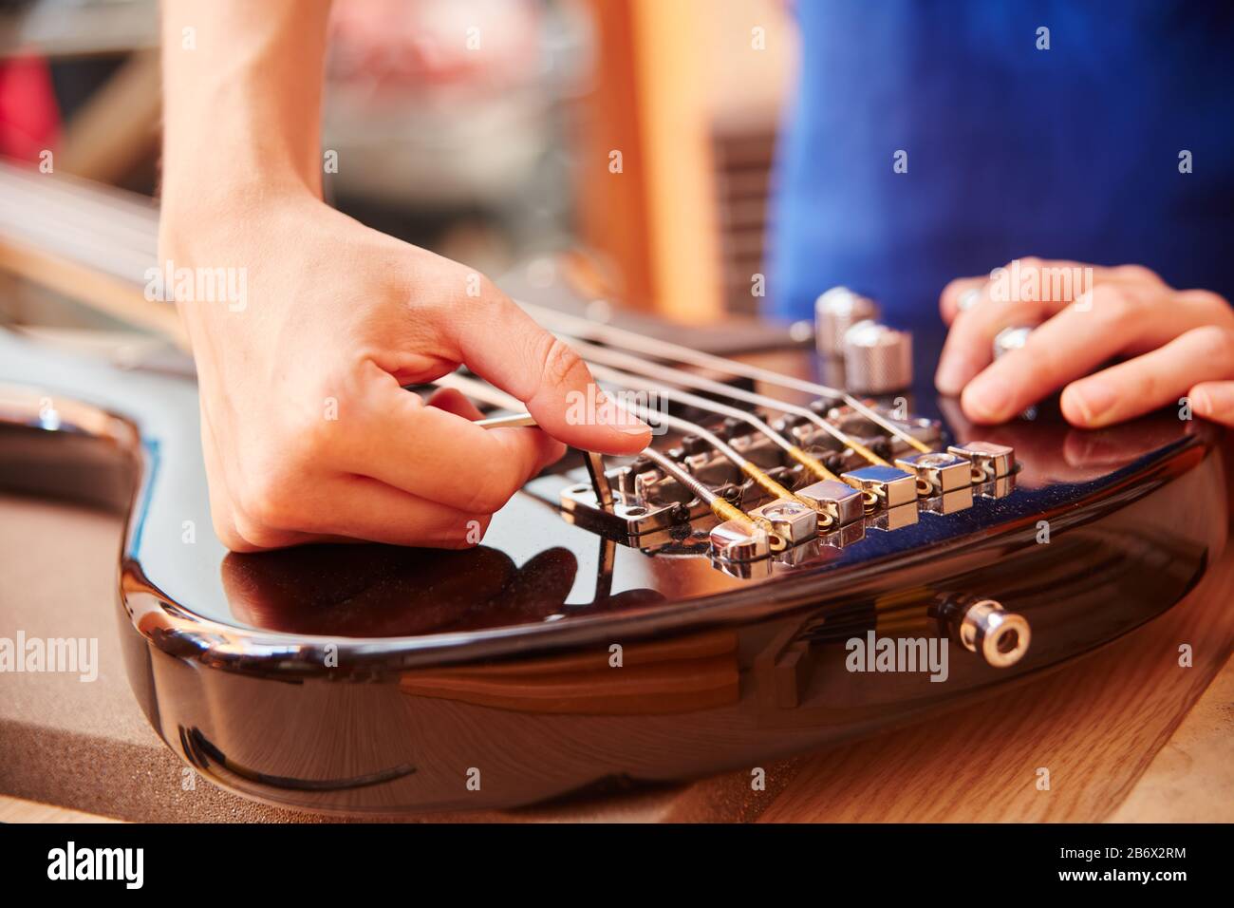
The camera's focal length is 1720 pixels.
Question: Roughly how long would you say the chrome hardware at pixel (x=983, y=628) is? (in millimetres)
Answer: 26 millimetres

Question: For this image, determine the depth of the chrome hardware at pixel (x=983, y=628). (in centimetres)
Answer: 43 centimetres

